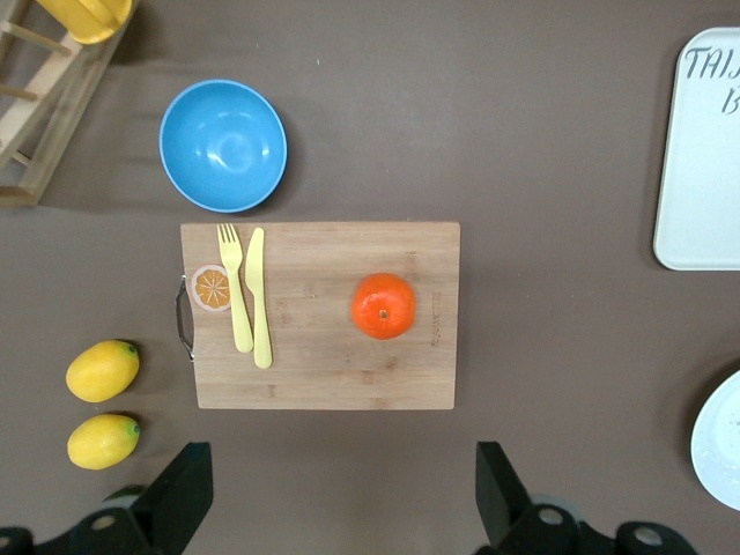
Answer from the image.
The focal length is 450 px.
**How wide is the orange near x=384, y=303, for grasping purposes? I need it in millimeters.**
68 mm.

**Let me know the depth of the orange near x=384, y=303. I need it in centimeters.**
48.2 cm.

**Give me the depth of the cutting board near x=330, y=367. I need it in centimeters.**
56.2 cm.

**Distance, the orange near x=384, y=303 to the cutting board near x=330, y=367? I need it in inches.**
5.2 in.

